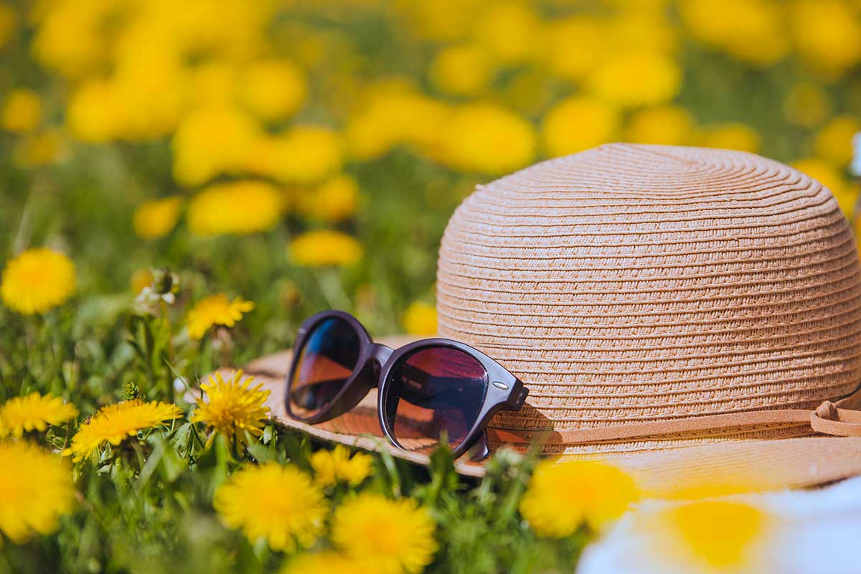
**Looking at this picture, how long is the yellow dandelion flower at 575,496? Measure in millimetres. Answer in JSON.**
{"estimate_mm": 48}

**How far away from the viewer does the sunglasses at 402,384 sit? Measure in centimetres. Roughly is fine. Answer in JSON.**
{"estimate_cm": 60}

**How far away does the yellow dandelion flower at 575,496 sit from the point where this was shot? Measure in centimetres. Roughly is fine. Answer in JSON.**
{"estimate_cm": 52}

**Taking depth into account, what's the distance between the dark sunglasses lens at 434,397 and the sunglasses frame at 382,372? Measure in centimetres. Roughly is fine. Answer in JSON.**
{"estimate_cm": 3}

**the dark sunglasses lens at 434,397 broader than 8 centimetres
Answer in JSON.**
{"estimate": false}

